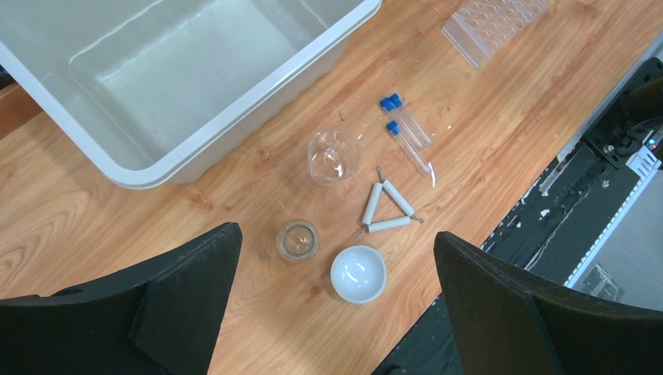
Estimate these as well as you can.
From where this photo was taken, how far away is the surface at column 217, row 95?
41.0 cm

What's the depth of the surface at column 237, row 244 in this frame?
14.7 cm

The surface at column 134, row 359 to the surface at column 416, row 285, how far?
37.9 cm

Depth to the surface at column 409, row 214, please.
42.0 cm

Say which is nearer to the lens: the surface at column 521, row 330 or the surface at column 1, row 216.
the surface at column 521, row 330

